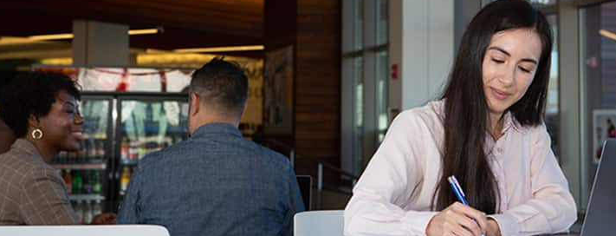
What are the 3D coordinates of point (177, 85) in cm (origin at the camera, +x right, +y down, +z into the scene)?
(-112, -28, 762)

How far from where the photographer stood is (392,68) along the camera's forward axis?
7.55 meters

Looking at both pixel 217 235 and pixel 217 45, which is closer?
pixel 217 235

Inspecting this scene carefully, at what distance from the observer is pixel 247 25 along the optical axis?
14238 mm

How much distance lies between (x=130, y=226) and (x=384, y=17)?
8.67m

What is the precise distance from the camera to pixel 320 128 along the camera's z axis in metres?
11.2

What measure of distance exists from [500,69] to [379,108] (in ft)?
27.6

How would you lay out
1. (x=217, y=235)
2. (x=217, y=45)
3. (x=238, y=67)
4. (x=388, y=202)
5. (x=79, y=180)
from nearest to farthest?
1. (x=388, y=202)
2. (x=217, y=235)
3. (x=238, y=67)
4. (x=79, y=180)
5. (x=217, y=45)

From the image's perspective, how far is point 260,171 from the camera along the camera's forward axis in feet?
8.84

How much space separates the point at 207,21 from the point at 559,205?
11.8 metres

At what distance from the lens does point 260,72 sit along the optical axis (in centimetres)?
1695

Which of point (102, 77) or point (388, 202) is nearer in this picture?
point (388, 202)

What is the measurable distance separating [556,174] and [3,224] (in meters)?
1.74

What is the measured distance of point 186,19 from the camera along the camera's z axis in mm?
13427

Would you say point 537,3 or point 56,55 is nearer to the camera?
point 537,3

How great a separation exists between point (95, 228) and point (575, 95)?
5.93 meters

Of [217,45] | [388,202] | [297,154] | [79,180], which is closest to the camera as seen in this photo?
[388,202]

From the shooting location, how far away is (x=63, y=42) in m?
17.0

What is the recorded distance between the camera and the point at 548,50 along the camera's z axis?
2.28 m

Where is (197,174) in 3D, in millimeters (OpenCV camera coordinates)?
(-323, 167, 2622)

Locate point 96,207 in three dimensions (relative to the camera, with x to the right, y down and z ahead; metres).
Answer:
(-1.51, 0.64, 6.38)

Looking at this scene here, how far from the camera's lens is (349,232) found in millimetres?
2032

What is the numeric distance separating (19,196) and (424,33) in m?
4.97
